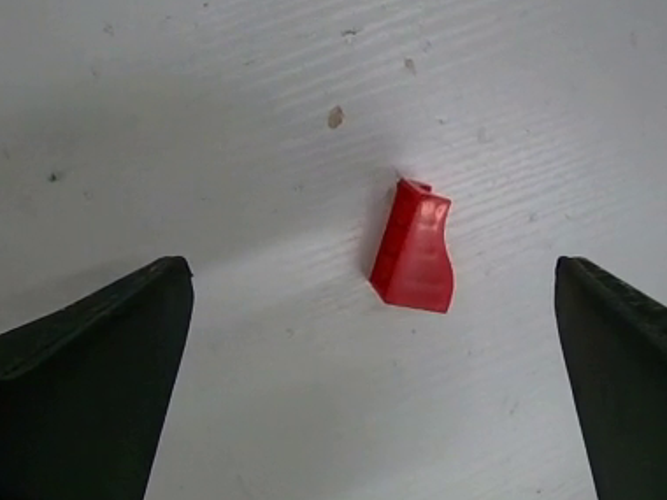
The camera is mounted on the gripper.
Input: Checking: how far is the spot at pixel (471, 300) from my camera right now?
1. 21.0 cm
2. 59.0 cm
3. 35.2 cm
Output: 1
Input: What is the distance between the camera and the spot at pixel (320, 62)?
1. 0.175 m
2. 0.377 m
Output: 1
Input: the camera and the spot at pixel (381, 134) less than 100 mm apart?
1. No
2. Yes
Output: 1
